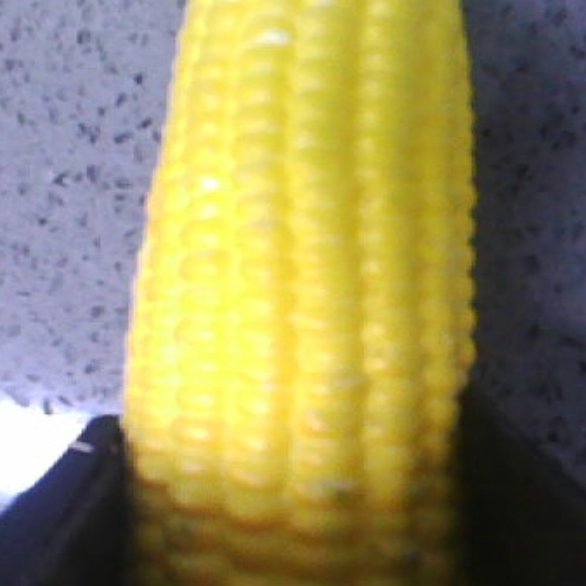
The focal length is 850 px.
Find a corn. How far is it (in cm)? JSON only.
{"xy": [302, 347], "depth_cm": 10.6}
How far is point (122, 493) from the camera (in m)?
0.104
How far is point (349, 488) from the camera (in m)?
0.103
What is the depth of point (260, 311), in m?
0.107
